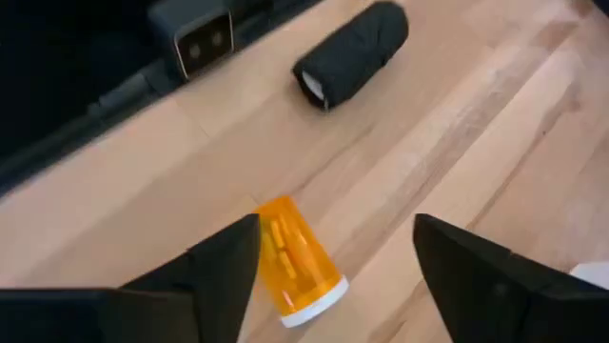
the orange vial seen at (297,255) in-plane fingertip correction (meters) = 0.02 to the left, 0.05 down
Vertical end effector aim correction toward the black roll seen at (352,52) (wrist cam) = up
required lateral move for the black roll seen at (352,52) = right
